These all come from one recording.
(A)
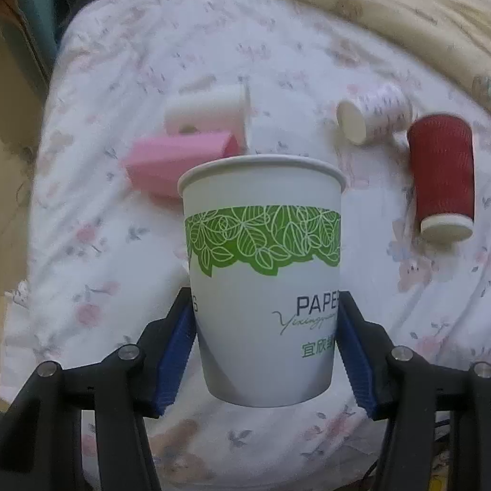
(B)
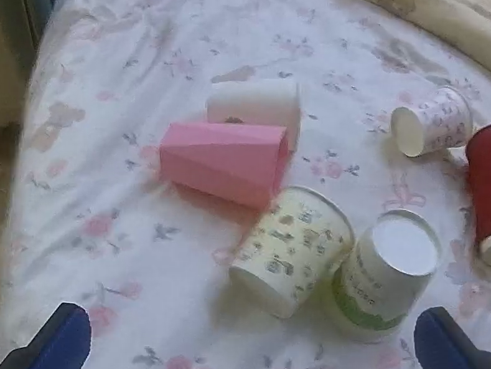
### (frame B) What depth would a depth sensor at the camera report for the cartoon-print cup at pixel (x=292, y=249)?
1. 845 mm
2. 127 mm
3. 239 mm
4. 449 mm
3

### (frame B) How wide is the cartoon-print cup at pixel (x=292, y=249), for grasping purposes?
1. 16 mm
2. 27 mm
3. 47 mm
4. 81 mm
4

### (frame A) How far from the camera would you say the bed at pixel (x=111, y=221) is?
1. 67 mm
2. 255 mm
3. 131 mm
2

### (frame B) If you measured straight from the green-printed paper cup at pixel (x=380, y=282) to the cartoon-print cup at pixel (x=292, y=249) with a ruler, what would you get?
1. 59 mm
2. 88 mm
1

